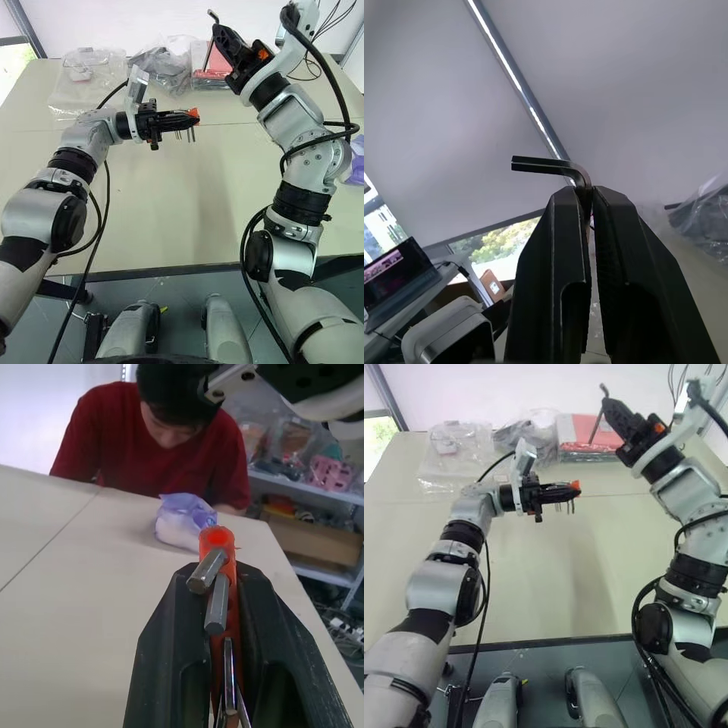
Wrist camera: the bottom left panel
Question: How far into the scene is the red shirt at <152, 440>, counting from the camera, in inches?
Answer: 31.3

Question: Which has the larger depth value, the spot at pixel <171, 547> or the spot at pixel <326, 411>?
Answer: spot at pixel <171, 547>

Question: depth from camera for the spot at pixel <179, 542>
(Unit: inches)
Answer: 19.2

Question: Who is nearer to the camera, the spot at pixel <134, 447> or the spot at pixel <228, 587>?
Answer: spot at pixel <228, 587>

Question: What depth would a depth sensor at the camera report for the spot at pixel <158, 543>, in inches?
Answer: 19.2

Question: How far away from the viewer does the spot at pixel <229, 635> sit, in inches?
Answer: 2.8

